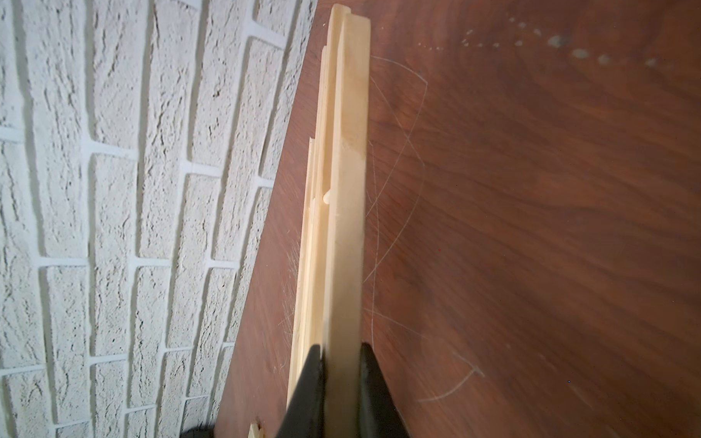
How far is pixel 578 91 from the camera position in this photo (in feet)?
0.30

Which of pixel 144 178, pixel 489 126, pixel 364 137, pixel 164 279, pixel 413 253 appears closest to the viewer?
pixel 364 137

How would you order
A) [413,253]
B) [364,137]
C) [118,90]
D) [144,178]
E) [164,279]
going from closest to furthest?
[364,137] < [413,253] < [118,90] < [144,178] < [164,279]

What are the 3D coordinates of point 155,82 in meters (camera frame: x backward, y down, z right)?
(-0.270, -0.138, -0.212)

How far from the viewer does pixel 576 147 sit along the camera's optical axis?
0.299 ft

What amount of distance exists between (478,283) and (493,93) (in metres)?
0.08

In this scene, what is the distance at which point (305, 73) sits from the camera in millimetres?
289

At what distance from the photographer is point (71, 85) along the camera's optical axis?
0.796 feet

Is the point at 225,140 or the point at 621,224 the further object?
the point at 225,140

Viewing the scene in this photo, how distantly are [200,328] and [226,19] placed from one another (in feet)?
1.41

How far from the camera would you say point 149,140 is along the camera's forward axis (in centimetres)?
29.1

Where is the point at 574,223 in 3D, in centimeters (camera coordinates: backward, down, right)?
(-9.0, 0.1, 7.5)

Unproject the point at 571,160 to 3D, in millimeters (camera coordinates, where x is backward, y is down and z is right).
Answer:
(-92, -19, 76)

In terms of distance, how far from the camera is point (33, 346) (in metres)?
0.34

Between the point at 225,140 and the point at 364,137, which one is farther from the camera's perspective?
the point at 225,140

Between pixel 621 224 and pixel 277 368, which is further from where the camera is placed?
pixel 277 368

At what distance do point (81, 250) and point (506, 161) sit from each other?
0.45 metres

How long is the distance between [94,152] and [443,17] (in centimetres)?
36.0

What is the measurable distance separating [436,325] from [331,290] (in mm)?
75

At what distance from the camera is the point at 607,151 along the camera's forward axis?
0.279 feet

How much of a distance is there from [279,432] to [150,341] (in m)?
0.48

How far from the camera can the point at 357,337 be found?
0.256ft

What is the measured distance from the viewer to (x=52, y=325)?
0.34 meters
